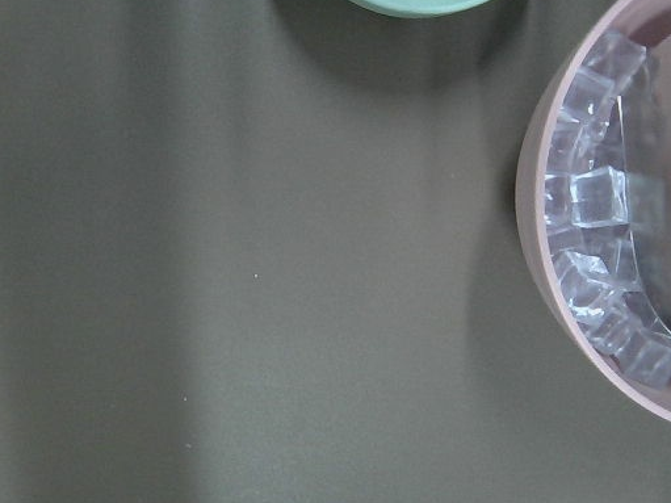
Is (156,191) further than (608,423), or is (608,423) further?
(608,423)

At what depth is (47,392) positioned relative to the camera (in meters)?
0.32

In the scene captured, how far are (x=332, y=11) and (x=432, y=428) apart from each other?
232 mm

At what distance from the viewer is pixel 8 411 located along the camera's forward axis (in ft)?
1.04

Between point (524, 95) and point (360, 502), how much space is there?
0.788ft

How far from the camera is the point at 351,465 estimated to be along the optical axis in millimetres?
337

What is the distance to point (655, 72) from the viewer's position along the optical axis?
0.27m

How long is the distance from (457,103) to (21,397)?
0.28m

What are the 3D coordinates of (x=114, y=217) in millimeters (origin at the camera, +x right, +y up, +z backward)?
(-114, 18, -313)

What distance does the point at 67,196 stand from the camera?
31.0cm

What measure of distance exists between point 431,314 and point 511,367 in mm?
55

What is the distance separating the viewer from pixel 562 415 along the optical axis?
1.136 ft

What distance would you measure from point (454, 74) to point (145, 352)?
8.71 inches

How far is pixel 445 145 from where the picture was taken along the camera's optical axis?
0.33m

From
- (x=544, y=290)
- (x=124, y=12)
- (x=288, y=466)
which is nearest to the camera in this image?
(x=544, y=290)

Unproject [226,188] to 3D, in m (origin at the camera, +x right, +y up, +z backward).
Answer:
(-0.057, 0.033, -0.318)

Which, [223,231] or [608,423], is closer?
[223,231]

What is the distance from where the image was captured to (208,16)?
1.015 ft

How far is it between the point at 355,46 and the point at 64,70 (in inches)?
5.87

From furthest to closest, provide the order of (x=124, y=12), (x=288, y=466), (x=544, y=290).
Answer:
(x=288, y=466) → (x=124, y=12) → (x=544, y=290)

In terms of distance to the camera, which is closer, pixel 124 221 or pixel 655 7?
pixel 655 7

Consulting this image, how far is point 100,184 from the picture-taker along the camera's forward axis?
31.1 cm

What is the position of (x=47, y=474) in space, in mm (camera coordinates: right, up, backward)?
(-152, -118, -321)
